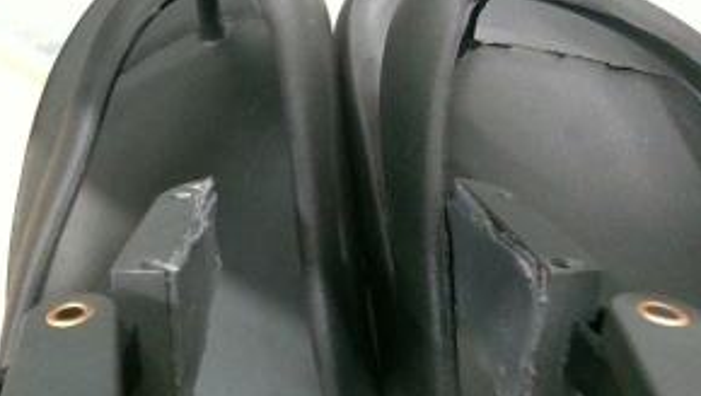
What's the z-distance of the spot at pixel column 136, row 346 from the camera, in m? approx. 0.071 m
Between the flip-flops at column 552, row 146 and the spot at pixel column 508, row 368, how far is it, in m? approx. 0.121 m
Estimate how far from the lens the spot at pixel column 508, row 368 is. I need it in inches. approx. 3.1 in
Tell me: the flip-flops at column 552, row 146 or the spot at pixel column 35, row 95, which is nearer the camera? the flip-flops at column 552, row 146
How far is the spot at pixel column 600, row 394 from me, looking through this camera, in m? approx. 0.072 m
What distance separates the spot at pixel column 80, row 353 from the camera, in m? approx. 0.060 m
